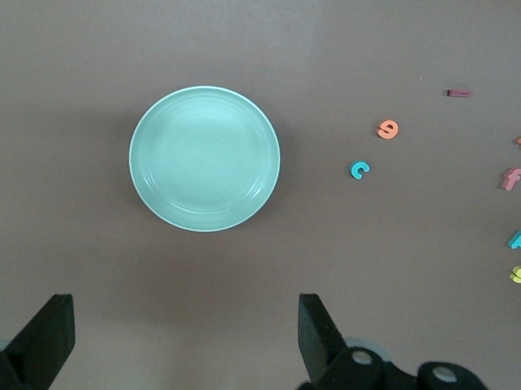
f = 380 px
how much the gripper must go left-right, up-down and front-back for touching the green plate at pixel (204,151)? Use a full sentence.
The end effector reaches the green plate with its fingertips after moving 0.0 inches to the right, 1.6 inches up and 14.0 inches forward.

